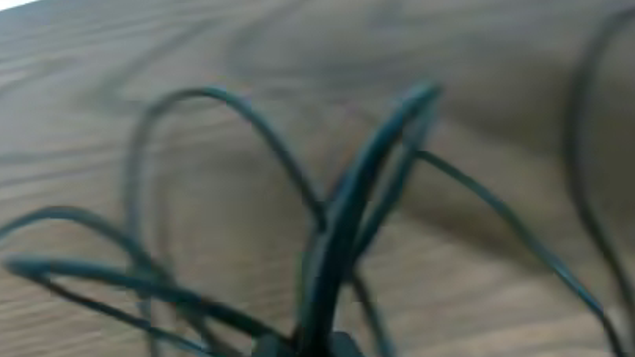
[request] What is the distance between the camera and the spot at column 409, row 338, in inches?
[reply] 10.5in.
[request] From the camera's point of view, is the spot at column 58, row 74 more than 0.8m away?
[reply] No.
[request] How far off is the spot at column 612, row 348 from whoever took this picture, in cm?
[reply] 26.1cm.
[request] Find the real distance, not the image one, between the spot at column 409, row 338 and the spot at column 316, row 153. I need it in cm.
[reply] 11.9cm.
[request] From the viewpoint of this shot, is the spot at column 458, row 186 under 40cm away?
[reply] Yes.
